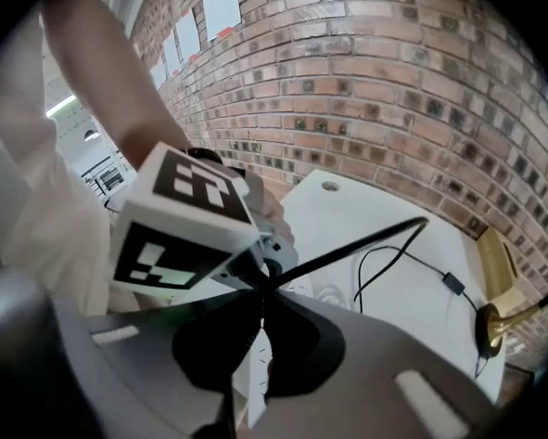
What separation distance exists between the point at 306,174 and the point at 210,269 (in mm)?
549

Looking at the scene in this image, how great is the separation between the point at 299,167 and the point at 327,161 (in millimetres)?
129

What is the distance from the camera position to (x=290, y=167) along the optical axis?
58.8 centimetres

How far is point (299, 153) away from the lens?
519mm

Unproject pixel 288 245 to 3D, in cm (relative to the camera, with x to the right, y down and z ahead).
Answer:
(1.5, 2.6, 14.0)

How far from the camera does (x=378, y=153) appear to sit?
1.138ft

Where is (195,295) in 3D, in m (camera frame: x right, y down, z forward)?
(-0.148, 0.145, 0.224)

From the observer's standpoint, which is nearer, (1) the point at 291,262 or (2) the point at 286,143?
(1) the point at 291,262

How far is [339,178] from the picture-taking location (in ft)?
1.51

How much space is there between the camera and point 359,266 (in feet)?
0.79

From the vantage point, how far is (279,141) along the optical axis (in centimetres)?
53.4

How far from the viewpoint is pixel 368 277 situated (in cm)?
22.6

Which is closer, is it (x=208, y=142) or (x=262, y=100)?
(x=262, y=100)

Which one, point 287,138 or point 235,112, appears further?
point 235,112

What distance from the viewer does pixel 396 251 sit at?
0.829 ft

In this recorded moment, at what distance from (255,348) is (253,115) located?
0.73 metres

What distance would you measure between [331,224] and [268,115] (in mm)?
477

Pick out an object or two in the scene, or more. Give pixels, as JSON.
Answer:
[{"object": "brick wall", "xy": [388, 85]}]
